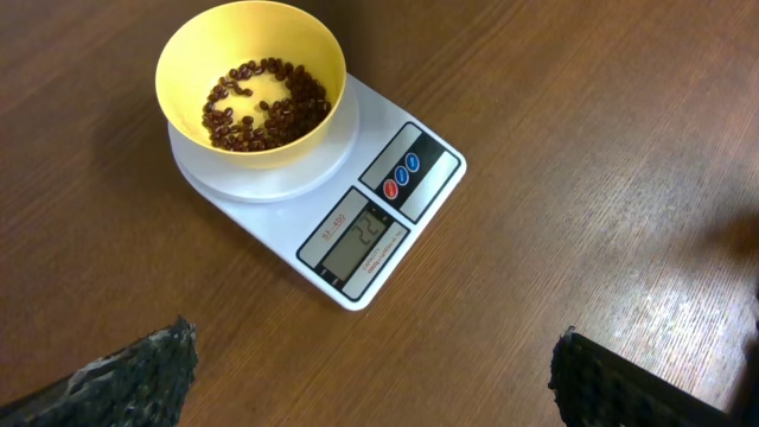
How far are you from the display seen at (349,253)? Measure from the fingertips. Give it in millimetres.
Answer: 186 millimeters
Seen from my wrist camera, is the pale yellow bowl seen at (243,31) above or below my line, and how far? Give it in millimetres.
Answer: Up 69 millimeters
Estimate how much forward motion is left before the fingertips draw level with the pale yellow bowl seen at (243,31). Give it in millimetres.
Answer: 237 millimeters
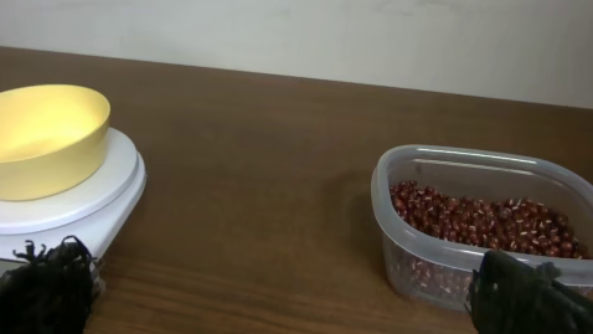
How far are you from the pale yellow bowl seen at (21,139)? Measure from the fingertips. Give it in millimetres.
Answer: 358 millimeters
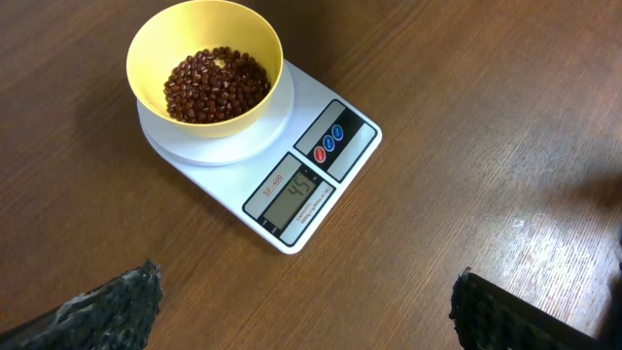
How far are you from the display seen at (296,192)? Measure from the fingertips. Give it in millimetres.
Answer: 190 millimeters
